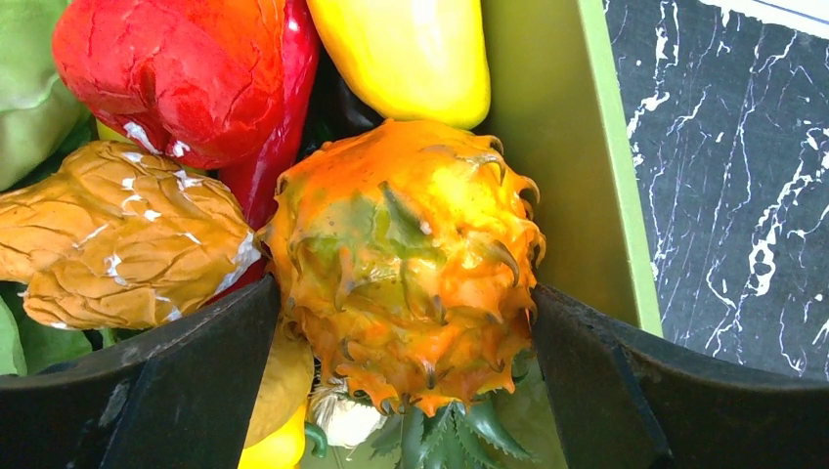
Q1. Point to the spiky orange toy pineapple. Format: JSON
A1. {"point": [407, 260]}

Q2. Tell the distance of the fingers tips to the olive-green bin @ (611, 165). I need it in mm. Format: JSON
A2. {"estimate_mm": 78}

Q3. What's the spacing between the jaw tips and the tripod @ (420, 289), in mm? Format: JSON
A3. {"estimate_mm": null}

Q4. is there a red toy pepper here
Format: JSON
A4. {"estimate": true}

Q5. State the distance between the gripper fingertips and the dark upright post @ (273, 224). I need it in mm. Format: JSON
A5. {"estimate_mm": null}

